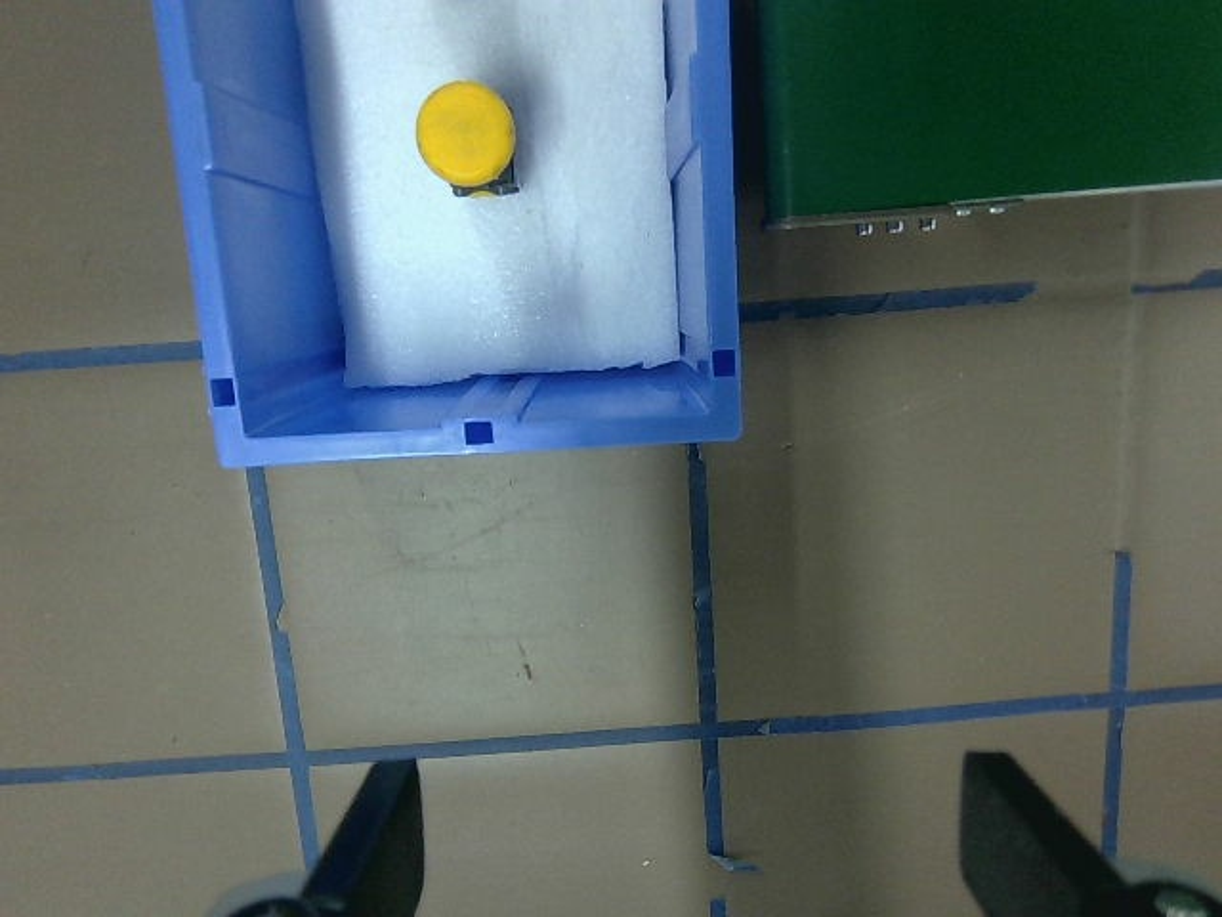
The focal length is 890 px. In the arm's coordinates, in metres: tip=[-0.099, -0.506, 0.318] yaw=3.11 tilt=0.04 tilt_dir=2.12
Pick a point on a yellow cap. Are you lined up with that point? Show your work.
Yellow cap: at (464, 125)
Where the gripper would land: (628, 477)
Error right in the picture ≈ -0.065 m
Error up in the picture ≈ 0.160 m
Picture right, in the arm's axes = (cos(yaw), sin(yaw)) = (cos(3.11), sin(3.11)) = (-1.000, 0.032)
Picture up, in the arm's axes = (-sin(yaw), cos(yaw)) = (-0.032, -1.000)
Move = error right × picture right + error up × picture up = -0.065 × (-1.000, 0.032) + 0.160 × (-0.032, -1.000) = (0.060, -0.162) m
Target = tip + move = (-0.099, -0.506) + (0.060, -0.162) = (-0.039, -0.668) m
Length of the move = √(0.060² + (-0.162)²) = 0.173 m
Lined up (within 0.02 m)? 0.173 ≥ 0.02, so no
